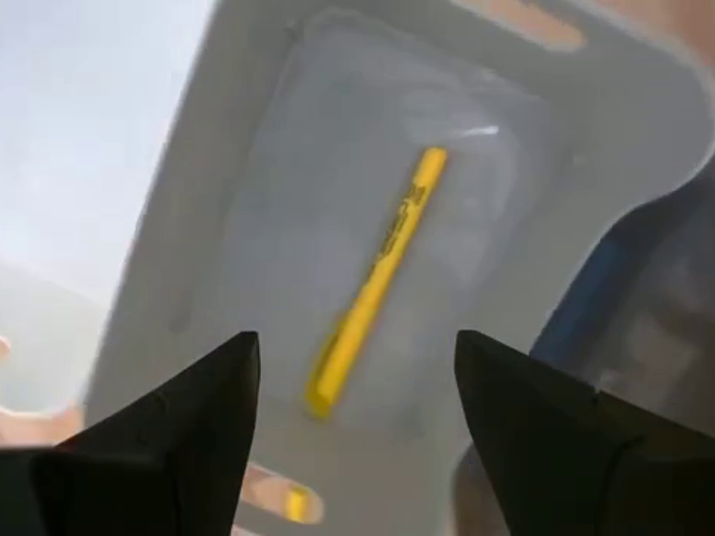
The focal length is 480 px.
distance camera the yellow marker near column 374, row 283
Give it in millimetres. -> roughly 219 mm
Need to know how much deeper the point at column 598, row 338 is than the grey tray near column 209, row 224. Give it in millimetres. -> roughly 32 mm
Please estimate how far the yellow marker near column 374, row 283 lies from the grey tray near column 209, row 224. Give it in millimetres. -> roughly 77 mm
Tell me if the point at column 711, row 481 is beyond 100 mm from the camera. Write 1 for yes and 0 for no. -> 0
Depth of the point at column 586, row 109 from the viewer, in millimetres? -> roughly 186 mm
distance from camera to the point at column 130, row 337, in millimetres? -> roughly 171 mm
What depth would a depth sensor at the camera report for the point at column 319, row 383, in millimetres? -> roughly 233 mm
